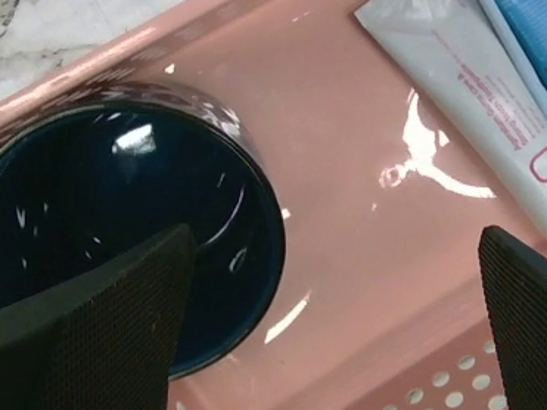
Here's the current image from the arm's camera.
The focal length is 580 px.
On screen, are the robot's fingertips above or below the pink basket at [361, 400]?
Above.
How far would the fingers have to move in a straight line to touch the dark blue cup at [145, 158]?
12.6 cm.
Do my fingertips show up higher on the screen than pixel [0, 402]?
Yes.
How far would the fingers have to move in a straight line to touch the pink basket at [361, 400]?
17.5 cm.
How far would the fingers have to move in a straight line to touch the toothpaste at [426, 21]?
13.3 cm.
